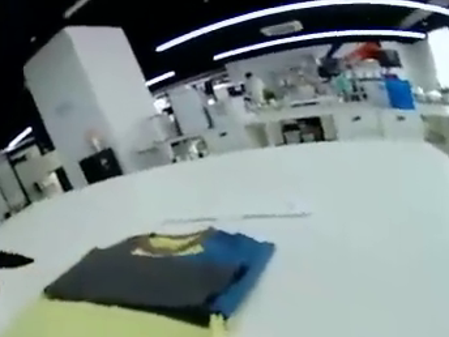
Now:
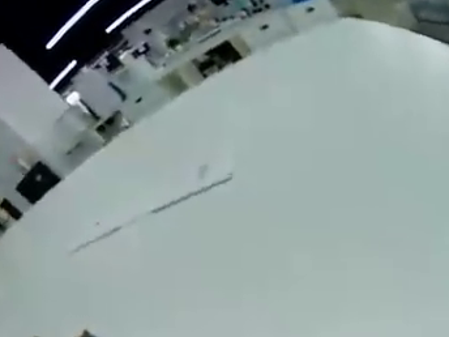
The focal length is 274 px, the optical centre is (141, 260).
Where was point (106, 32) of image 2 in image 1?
[213, 58]
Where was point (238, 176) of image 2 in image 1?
[310, 217]
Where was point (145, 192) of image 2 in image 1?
[236, 205]
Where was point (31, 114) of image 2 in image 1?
[122, 103]
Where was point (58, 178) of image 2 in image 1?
[121, 171]
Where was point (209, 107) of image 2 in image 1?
[296, 167]
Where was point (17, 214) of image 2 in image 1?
[68, 185]
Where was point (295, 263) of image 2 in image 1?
[336, 266]
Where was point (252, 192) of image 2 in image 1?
[318, 228]
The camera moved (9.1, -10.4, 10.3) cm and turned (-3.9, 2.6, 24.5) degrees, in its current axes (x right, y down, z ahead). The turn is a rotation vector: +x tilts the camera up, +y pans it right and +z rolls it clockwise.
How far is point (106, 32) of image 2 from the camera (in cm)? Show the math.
In image 1: (213, 58)
Lens distortion: too large to triangulate
Depth by eye ≈ 483.5 cm
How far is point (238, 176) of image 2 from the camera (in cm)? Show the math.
In image 1: (310, 217)
Lens distortion: too large to triangulate
Depth by eye ≈ 26.9 cm
